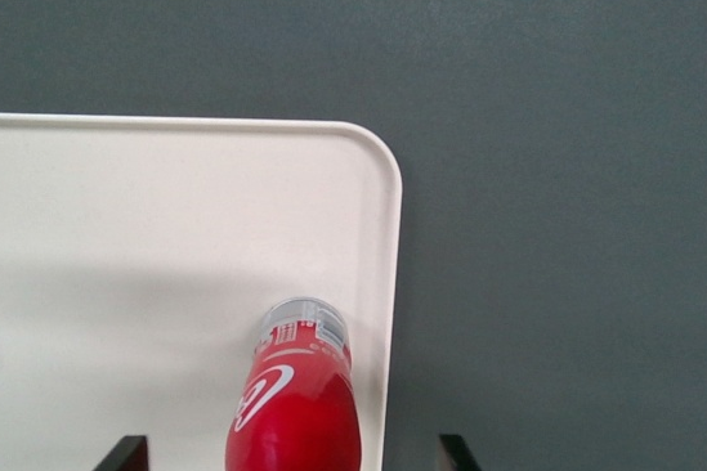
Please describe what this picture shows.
The picture shows a red and silver beverage container with white lettering on a pale tray, which rests on a dark grey surface, with two dark gripper tips visible at the bottom edge.

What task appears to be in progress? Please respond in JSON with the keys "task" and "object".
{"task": "possibly picking up an object from a tray or placing it there", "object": "red beverage container"}

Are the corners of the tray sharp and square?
No, the visible corner of the tray is rounded.

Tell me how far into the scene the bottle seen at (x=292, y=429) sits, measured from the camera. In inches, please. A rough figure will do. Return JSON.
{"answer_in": 6}

